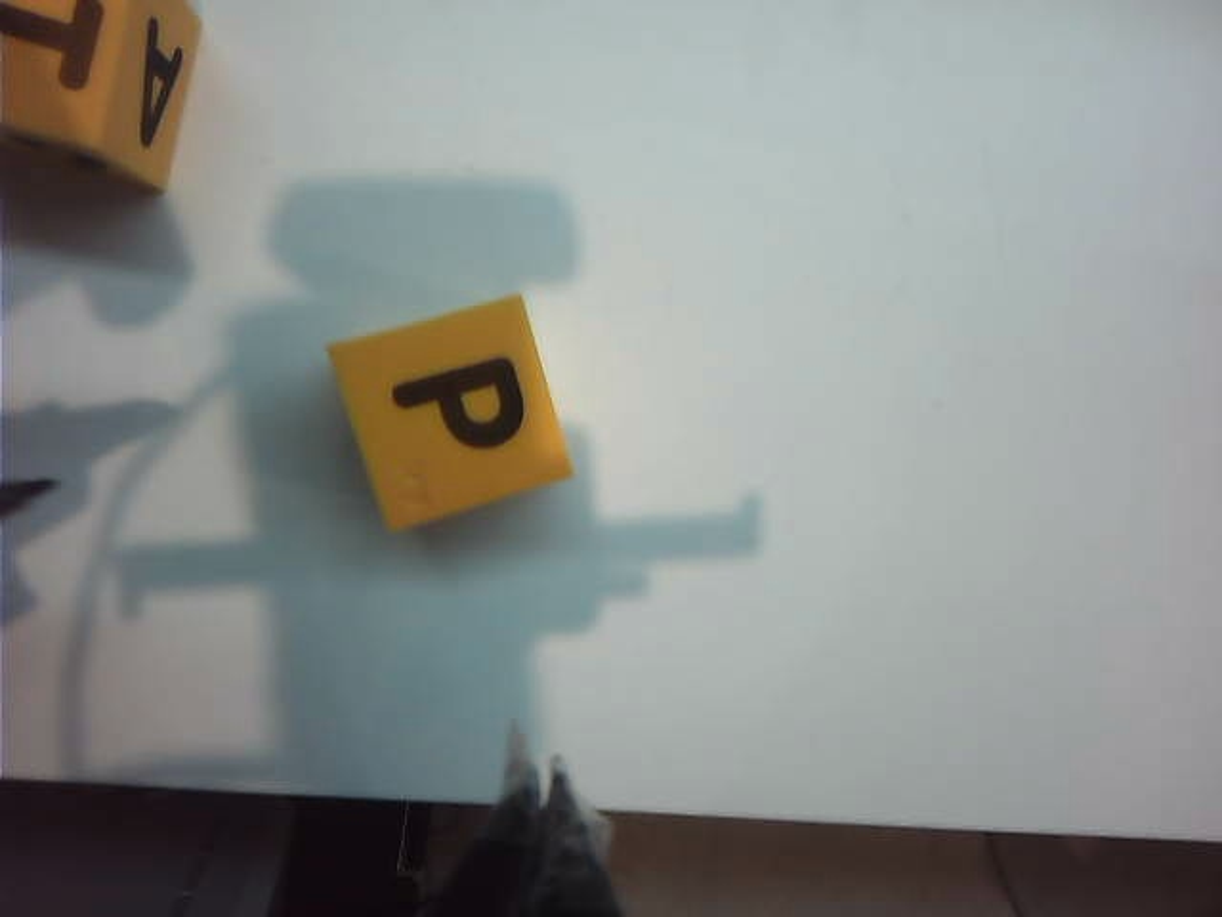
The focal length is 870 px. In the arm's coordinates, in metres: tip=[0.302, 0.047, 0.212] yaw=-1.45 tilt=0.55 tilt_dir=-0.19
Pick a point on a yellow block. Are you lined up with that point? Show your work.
Yellow block: at (447, 402)
Going straight down, the gripper lands at: (493, 554)
Error right in the picture ≈ -0.014 m
Error up in the picture ≈ 0.047 m
Picture right, in the arm's axes = (cos(yaw), sin(yaw)) = (cos(-1.45), sin(-1.45)) = (0.121, -0.993)
Picture up, in the arm's axes = (-sin(yaw), cos(yaw)) = (0.993, 0.121)
Move = error right × picture right + error up × picture up = -0.014 × (0.121, -0.993) + 0.047 × (0.993, 0.121) = (0.045, 0.020) m
Goal = tip + move = (0.302, 0.047) + (0.045, 0.020) = (0.347, 0.067) m
Length of the move = √(0.045² + 0.020²) = 0.049 m
Lined up (within 0.02 m)? 0.049 ≥ 0.02, so no
